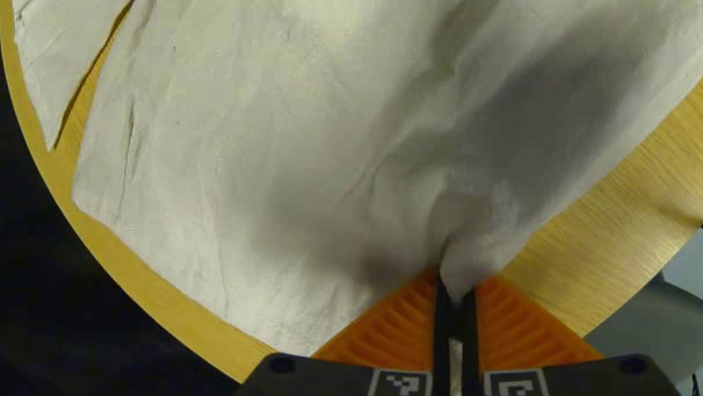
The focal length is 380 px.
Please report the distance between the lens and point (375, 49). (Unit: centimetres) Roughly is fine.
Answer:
13 cm
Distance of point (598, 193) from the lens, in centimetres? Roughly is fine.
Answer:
12 cm
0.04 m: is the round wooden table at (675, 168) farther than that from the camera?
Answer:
yes
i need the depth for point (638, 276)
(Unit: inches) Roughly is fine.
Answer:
5 in
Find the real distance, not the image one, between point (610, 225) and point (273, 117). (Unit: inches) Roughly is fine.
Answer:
6 in
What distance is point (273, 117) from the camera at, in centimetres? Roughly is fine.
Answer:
15 cm
